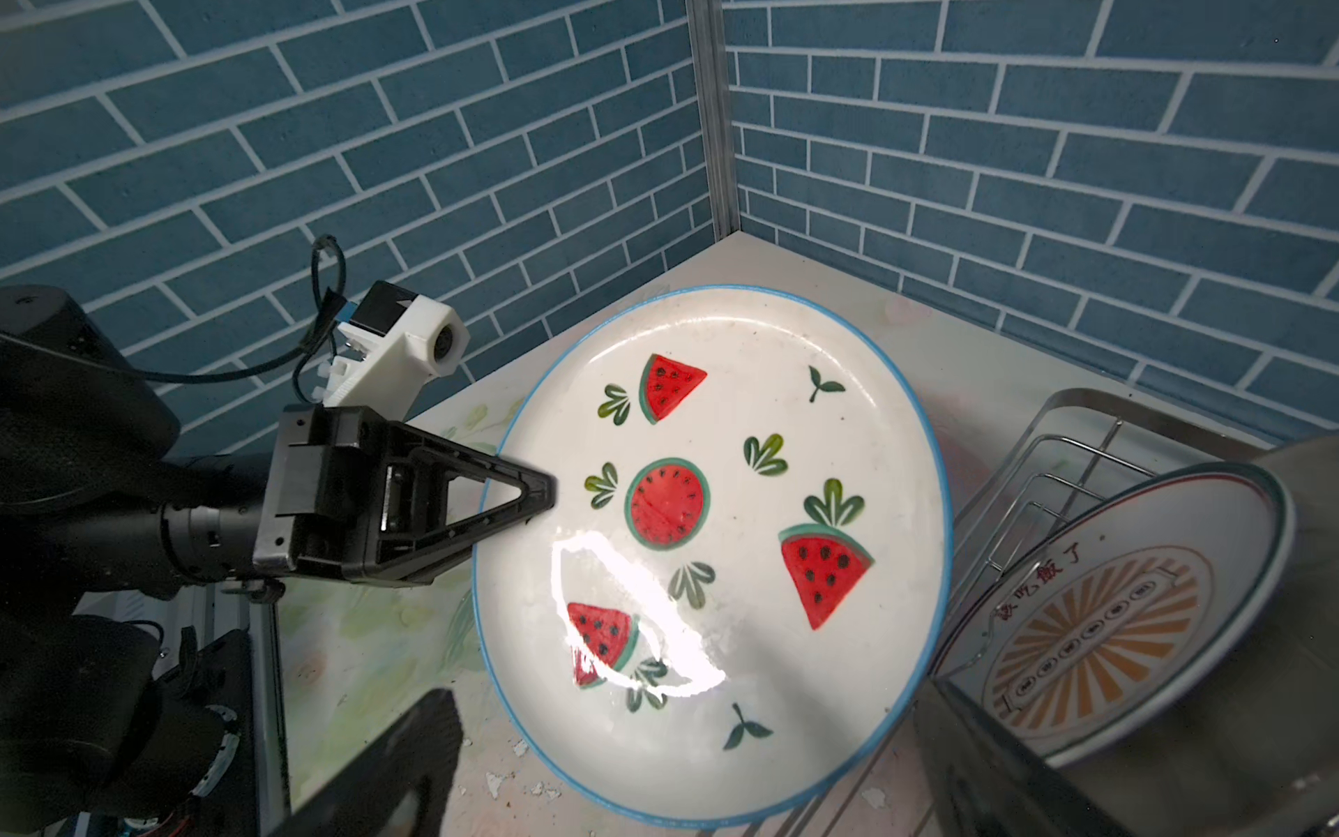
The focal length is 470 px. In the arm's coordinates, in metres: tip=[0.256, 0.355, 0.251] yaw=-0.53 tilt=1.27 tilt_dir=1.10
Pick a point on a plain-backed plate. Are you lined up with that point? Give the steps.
Plain-backed plate: pixel (727, 716)
Where the gripper would land if lowered vertically: (723, 804)
Error right in the image ~ 0.004 m
Error up in the image ~ 0.024 m
Image right, in the arm's axes = (cos(yaw), sin(yaw)) = (cos(-0.53), sin(-0.53)) = (0.863, -0.506)
Image up, in the arm's axes = (-sin(yaw), cos(yaw)) = (0.506, 0.863)
Move = error right * image right + error up * image up = 0.004 * (0.863, -0.506) + 0.024 * (0.506, 0.863) = (0.016, 0.019) m
Target = tip + move = (0.256, 0.355) + (0.016, 0.019) = (0.272, 0.374) m
Length of the move = sqrt(0.016**2 + 0.019**2) = 0.025 m
Lined up (within 0.02 m)? 0.025 >= 0.02, so no
